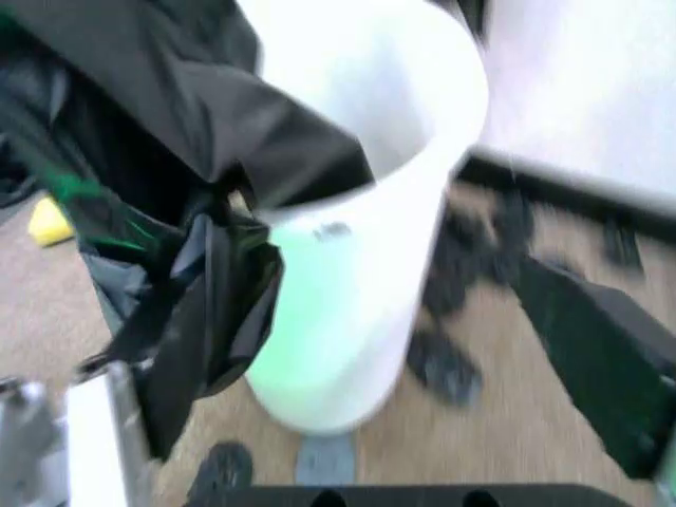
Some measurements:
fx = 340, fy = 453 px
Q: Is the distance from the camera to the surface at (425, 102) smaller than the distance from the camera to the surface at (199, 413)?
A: yes
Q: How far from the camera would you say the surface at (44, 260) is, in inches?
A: Roughly 21.2 in from the viewpoint.
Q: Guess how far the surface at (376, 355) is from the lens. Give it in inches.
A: I'd say 11.3 in.
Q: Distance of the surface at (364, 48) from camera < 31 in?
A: yes
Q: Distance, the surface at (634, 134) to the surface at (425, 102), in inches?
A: Looks like 13.2 in.
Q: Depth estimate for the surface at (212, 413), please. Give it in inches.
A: Roughly 15.5 in from the viewpoint.
